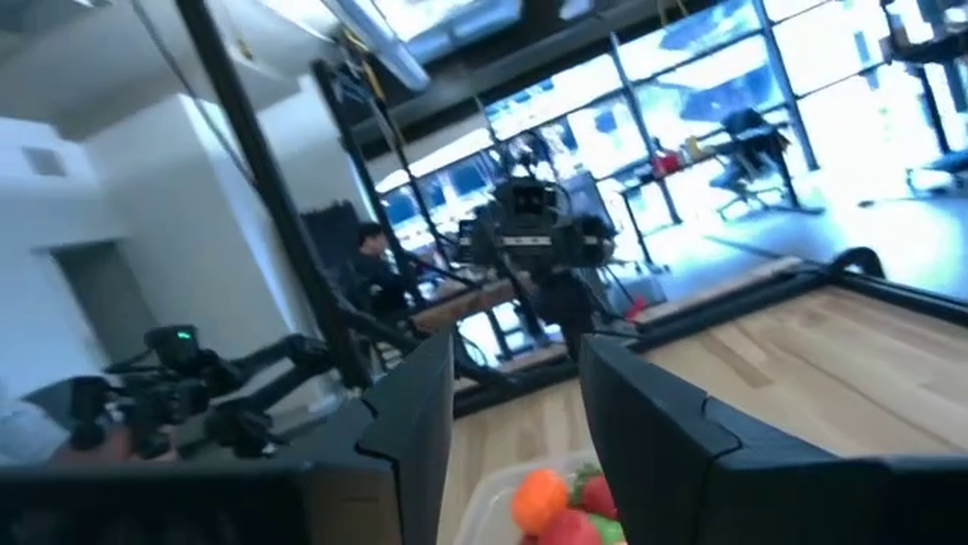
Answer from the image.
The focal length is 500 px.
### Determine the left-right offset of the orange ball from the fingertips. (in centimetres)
3 cm to the right

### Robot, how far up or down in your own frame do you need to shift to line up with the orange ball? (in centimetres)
25 cm down

